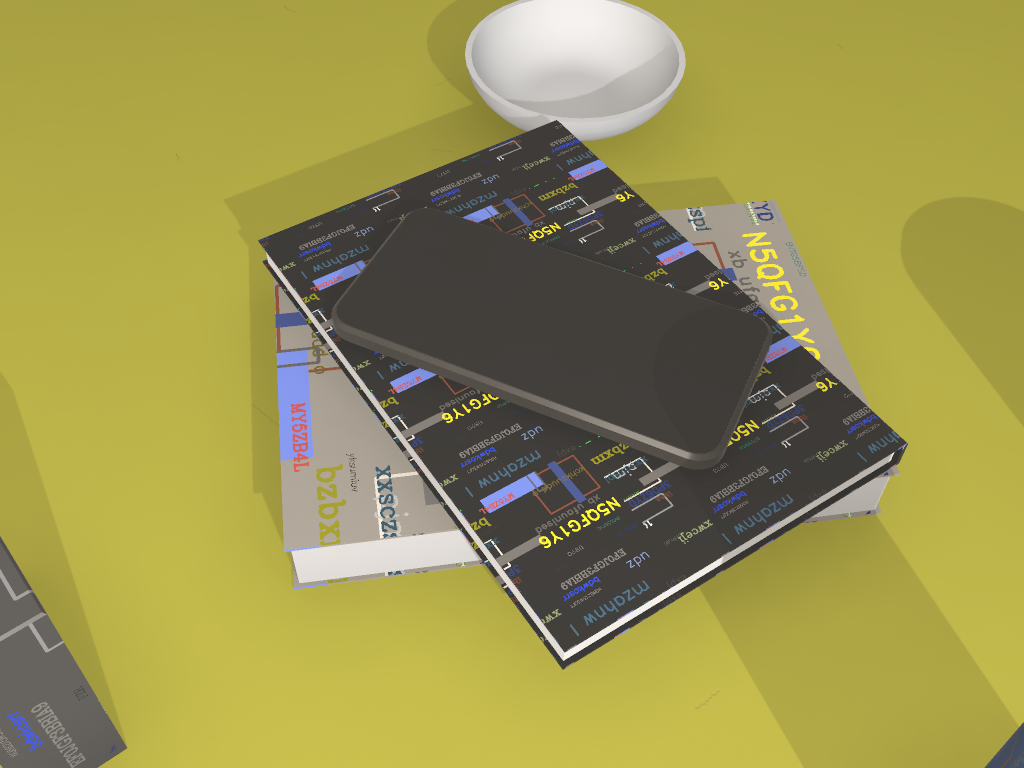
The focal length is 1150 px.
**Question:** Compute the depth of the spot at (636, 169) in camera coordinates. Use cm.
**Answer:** 53.9cm

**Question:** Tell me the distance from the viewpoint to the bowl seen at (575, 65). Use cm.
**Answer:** 58.4cm

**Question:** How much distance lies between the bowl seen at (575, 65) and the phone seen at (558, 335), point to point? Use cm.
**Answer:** 22.7cm

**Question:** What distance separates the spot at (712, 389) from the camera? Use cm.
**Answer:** 39.4cm

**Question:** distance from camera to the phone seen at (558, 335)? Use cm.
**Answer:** 40.9cm

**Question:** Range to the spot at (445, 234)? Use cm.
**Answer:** 44.1cm

